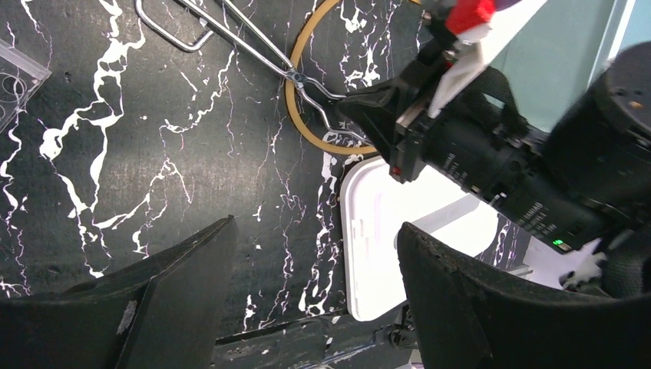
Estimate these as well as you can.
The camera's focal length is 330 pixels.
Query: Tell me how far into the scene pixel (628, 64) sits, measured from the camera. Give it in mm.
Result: About 131 millimeters
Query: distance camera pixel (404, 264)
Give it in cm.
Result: About 13.8 centimeters
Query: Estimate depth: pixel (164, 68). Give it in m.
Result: About 0.234 meters
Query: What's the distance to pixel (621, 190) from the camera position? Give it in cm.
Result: About 14.6 centimeters
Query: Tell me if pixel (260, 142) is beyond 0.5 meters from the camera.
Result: No
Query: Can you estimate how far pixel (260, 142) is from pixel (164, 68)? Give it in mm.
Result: About 93 millimeters
